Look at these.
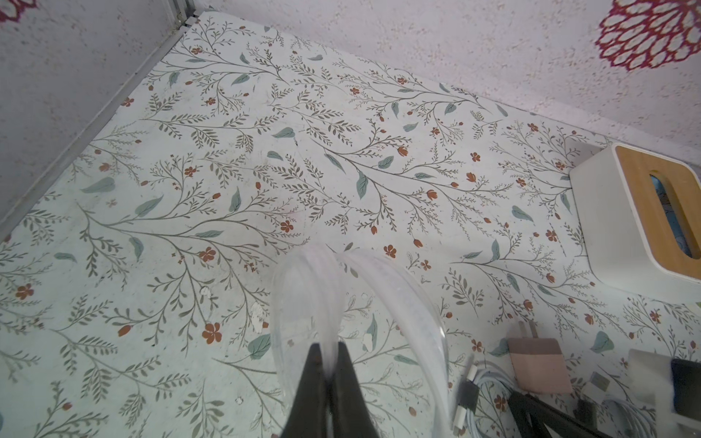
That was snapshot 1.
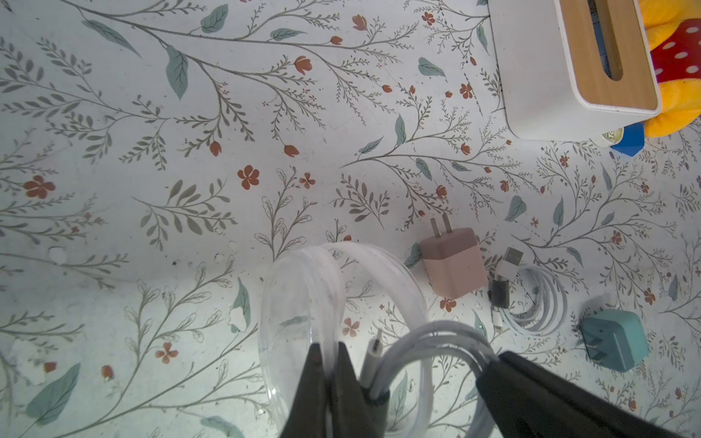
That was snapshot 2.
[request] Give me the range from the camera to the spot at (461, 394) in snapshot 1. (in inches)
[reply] about 9.3 in
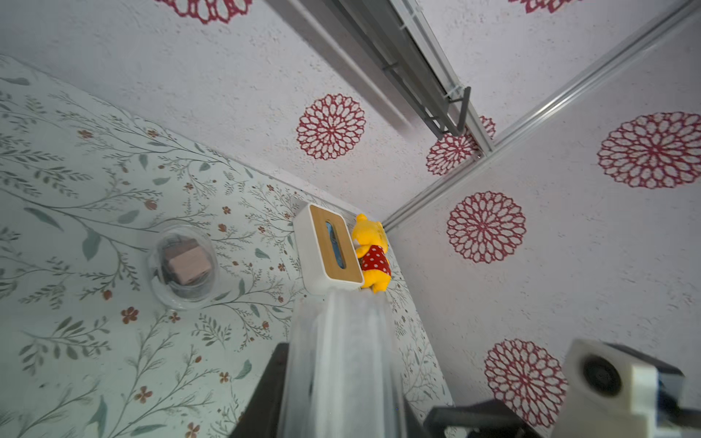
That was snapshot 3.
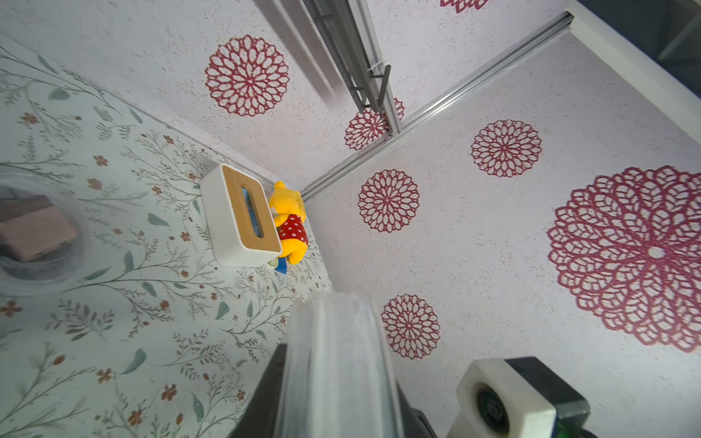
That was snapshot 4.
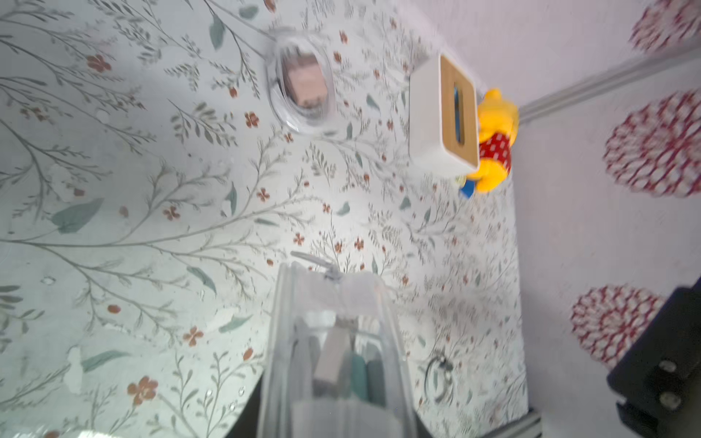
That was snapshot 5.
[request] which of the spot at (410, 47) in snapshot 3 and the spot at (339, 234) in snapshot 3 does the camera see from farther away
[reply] the spot at (339, 234) in snapshot 3
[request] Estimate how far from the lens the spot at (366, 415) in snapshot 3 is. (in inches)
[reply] about 2.4 in
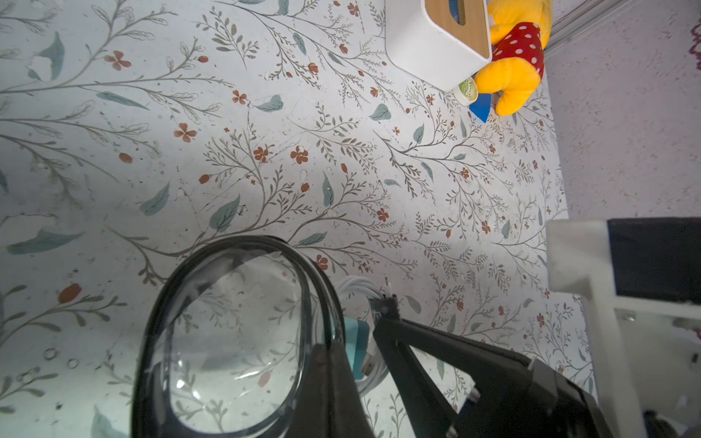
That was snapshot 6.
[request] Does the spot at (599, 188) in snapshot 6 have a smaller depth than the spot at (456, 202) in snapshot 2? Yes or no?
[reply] no
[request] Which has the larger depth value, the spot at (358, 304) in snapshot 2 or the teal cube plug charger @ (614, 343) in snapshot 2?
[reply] the teal cube plug charger @ (614, 343) in snapshot 2
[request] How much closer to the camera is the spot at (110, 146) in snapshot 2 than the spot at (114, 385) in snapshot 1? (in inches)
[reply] 1.8 in
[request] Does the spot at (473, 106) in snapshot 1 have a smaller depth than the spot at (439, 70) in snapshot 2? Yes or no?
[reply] no
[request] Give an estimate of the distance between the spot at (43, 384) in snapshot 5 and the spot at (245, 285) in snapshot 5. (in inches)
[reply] about 5.5 in
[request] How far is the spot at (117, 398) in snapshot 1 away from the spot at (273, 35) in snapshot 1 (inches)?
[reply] about 19.3 in
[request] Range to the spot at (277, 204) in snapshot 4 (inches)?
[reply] about 25.2 in
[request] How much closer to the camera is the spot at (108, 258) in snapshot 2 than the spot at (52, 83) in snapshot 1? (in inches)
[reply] 6.0 in
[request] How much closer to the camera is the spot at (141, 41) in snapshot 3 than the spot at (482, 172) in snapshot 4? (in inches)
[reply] 14.0 in
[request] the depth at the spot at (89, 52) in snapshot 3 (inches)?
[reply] about 14.6 in
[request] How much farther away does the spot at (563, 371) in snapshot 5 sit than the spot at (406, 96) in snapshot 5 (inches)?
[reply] about 6.1 in
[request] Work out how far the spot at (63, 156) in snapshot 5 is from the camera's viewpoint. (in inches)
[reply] about 7.1 in
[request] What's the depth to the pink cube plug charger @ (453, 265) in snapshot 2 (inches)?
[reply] about 7.5 in
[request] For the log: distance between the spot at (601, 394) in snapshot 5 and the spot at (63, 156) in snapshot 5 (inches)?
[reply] about 38.0 in
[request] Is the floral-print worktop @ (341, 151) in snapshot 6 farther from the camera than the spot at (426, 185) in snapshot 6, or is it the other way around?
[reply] the spot at (426, 185) in snapshot 6
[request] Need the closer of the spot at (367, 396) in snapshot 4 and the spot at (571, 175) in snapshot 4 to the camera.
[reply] the spot at (367, 396) in snapshot 4
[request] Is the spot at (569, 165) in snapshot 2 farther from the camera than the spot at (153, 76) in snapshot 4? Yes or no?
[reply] no
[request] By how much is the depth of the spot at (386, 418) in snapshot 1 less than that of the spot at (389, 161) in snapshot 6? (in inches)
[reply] 2.4 in
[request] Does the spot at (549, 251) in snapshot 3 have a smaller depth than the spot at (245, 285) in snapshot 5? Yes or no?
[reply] no
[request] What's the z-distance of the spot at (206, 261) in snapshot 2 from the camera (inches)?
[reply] about 6.7 in
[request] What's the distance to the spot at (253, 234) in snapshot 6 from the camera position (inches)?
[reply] about 7.7 in
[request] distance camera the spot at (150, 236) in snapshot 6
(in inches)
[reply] about 6.5 in
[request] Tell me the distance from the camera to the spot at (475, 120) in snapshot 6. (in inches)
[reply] about 15.0 in
